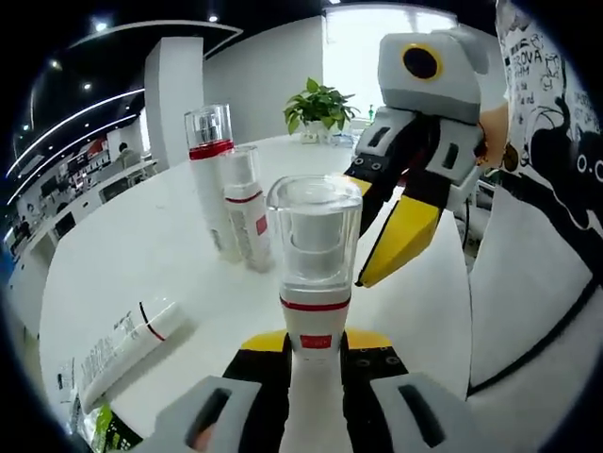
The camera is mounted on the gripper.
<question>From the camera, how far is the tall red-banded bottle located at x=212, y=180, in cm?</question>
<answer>Its depth is about 16.0 cm.</answer>
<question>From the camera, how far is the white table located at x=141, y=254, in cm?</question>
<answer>Its depth is about 22.6 cm.</answer>
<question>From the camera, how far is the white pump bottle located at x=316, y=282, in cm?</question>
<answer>Its depth is about 7.2 cm.</answer>
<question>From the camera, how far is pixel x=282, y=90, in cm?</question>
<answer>Its depth is about 200.9 cm.</answer>
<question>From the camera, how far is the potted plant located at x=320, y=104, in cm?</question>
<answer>Its depth is about 85.6 cm.</answer>
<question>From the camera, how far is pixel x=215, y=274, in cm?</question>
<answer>Its depth is about 19.9 cm.</answer>
